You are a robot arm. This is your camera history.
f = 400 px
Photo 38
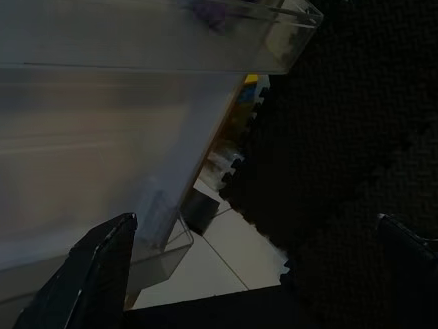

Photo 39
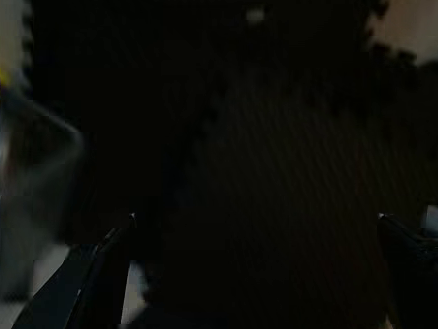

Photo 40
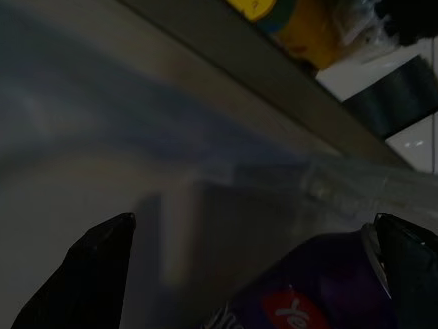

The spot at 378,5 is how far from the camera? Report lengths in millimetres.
roughly 846 millimeters
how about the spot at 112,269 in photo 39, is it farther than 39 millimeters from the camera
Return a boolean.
true
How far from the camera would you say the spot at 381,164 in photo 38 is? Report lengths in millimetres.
roughly 887 millimeters
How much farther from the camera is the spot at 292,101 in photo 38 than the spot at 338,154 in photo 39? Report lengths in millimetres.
204 millimeters
